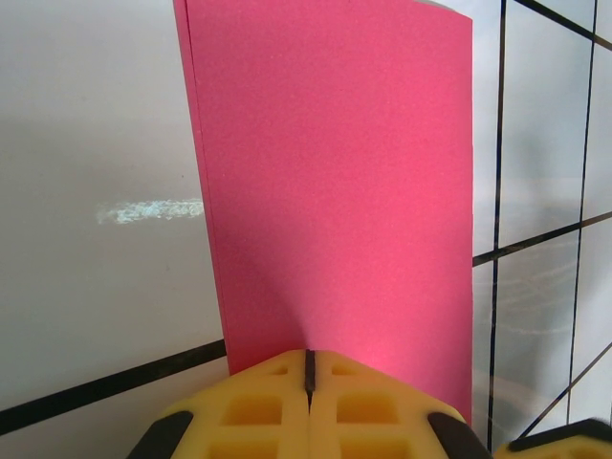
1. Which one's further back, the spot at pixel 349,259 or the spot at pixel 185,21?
The spot at pixel 349,259
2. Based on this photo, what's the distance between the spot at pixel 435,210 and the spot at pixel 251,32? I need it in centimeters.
8.0 cm
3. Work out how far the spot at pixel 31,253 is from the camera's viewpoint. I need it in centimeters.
6.0 cm
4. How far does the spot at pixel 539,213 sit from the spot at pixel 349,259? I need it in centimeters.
12.6 cm
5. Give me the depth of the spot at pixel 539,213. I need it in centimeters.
17.8 cm
